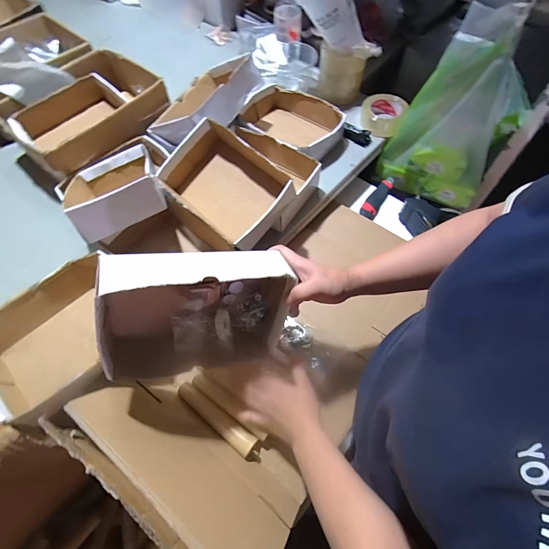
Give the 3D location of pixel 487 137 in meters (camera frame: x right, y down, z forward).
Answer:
(0.490, -0.314, 0.731)

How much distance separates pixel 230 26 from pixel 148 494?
4.379 feet

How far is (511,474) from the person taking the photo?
170 millimetres

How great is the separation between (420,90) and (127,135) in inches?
26.21

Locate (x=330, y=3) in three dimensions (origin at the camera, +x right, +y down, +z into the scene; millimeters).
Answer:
(121, -583, 685)

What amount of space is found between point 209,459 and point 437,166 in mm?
814

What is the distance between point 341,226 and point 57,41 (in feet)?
3.217

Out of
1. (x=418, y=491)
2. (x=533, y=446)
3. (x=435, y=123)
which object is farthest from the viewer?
(x=435, y=123)

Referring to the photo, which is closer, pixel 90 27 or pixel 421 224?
pixel 421 224

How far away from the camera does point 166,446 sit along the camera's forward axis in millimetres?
442

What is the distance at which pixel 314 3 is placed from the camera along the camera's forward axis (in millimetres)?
681

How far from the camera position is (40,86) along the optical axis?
2.444 feet

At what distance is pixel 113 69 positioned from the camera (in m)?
0.807

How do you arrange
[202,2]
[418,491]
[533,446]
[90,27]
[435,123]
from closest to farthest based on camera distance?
[533,446], [418,491], [435,123], [202,2], [90,27]

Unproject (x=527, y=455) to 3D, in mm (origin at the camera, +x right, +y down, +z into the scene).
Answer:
(133, 95, 167)

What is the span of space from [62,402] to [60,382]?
0.233 ft

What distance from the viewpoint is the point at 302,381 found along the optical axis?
1.604 ft

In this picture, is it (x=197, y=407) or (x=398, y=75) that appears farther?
(x=398, y=75)

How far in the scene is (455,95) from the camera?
2.296 feet

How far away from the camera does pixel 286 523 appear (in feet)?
1.447

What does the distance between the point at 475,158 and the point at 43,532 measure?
1180mm

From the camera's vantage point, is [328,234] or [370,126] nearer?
[328,234]

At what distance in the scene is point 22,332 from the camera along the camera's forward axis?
1.734 feet
